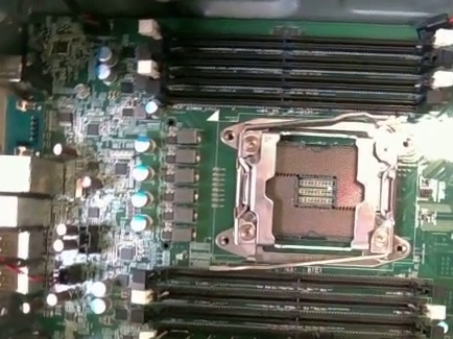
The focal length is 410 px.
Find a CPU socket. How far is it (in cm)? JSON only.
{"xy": [314, 195], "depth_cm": 21.6}
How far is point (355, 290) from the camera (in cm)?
21.5
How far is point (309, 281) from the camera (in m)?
0.215
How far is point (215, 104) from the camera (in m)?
0.217
